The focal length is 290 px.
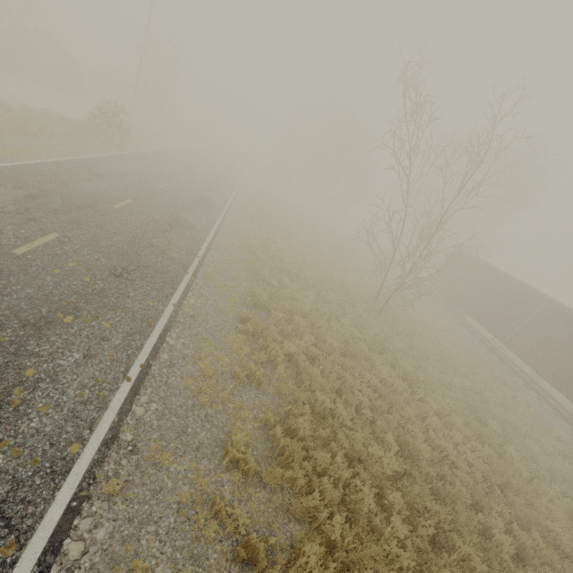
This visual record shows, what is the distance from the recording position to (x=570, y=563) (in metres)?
7.27

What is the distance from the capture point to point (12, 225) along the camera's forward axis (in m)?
7.51

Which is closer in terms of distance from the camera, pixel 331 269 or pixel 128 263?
pixel 128 263

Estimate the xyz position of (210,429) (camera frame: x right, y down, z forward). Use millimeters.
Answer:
(-1516, 2862, 5742)

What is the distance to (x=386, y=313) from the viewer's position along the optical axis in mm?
16812

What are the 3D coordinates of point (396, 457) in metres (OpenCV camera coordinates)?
(2.66, 4.14, 6.96)

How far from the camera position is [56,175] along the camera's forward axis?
1119 centimetres

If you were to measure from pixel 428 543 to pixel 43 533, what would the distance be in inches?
278

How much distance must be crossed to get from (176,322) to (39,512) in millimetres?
4618

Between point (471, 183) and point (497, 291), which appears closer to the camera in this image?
point (497, 291)

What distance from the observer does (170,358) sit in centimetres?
671

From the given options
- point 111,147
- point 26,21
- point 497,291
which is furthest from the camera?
point 26,21

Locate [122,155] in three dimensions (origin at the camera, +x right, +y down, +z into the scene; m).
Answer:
(-10.29, -8.22, 17.95)

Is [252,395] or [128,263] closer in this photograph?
[252,395]

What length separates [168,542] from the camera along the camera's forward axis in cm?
403

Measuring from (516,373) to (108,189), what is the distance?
25.1 metres

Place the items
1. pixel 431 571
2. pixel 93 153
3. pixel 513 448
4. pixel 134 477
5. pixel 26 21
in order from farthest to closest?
1. pixel 26 21
2. pixel 93 153
3. pixel 513 448
4. pixel 431 571
5. pixel 134 477

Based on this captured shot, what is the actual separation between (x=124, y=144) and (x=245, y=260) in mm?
14071

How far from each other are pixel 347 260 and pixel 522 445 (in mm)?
15455

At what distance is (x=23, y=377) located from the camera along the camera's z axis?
4.66m

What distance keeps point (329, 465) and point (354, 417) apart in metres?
2.30

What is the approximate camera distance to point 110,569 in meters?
3.55

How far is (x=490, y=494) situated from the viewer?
26.9 ft
